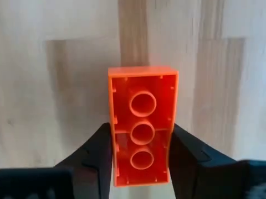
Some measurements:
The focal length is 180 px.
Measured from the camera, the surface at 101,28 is 9.9 centimeters away.
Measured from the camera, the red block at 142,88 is 8.5 centimeters away.
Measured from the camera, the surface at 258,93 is 11.9 centimeters away.
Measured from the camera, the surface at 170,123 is 9.1 centimeters away.
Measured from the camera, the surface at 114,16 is 9.8 centimeters away.
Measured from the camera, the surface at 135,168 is 9.8 centimeters away.
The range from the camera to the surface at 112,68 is 9.9 centimeters.
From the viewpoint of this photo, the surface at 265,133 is 13.0 centimeters away.
